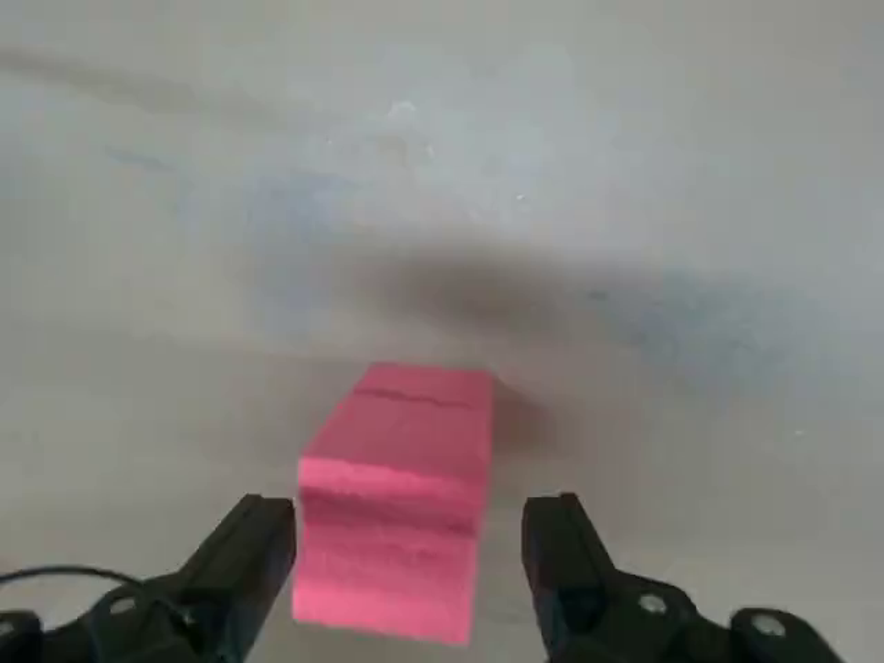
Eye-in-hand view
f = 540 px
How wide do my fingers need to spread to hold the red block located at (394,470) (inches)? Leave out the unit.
2.2
